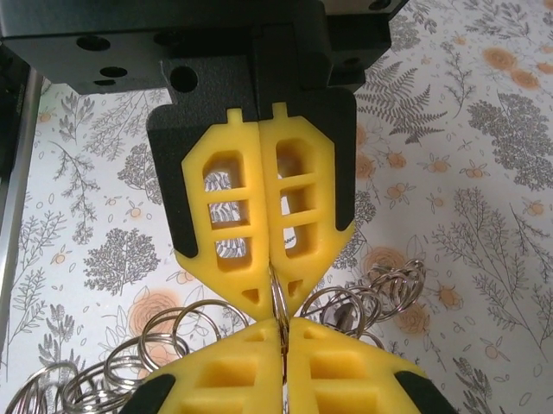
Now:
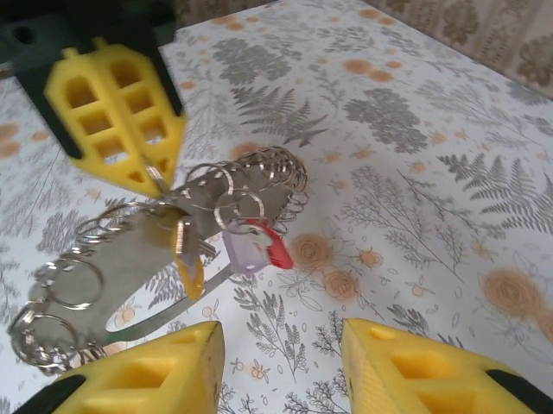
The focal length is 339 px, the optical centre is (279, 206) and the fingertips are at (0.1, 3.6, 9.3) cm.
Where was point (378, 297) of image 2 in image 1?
[446, 343]
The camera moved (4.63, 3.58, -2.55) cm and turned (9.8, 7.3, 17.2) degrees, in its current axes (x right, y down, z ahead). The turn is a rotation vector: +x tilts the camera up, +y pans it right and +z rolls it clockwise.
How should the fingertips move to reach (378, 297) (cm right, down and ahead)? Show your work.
Match in image 1: (446, 343)
Lens distortion: small
Corrected for the turn = (446, 343) rotated by (-9.8, -7.3, -17.2) degrees = (447, 352)
Shift in x = 447 - 378 = 69 px
Pixels from centre = 447 - 279 = 168 px
Depth = (focal length × move right - pixels from centre × move ahead) / shift = (339 × 4.63 - 168 × (-2.55)) / 69 = (1569.57 - (-428.4)) / 69 = 1997.97 / 69 = 29.0 cm
Right of the camera = (x - centre x) × depth / focal length = (378 - 279) × 29.0 / 339 = 8.5 cm
Down from the camera = (y - centre y) × depth / focal length = (297 - 206) × 29.0 / 339 = 7.8 cm
Offset = (right, down, depth) - fingertips = (8.5, 7.8, 29.0) - (0.1, 3.6, 9.3) = (8.4, 4.2, 19.7) cm
Is that point where the fingertips would close? no
